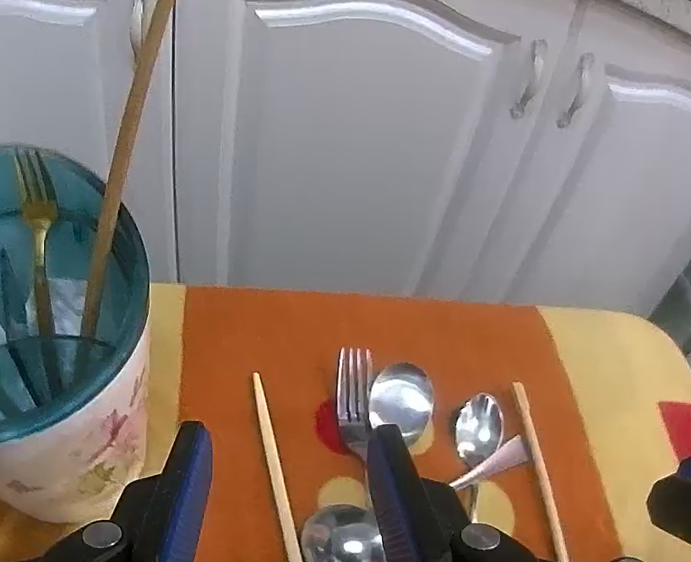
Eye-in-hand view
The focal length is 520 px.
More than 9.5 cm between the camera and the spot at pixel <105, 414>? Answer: Yep
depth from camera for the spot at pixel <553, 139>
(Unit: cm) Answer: Close to 63.9 cm.
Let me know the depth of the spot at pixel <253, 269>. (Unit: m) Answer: It's about 0.766 m away.
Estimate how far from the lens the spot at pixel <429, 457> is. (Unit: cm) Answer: Estimated at 28.3 cm.
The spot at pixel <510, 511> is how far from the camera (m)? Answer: It's 0.265 m away.
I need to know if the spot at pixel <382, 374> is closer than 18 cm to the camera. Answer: Nope
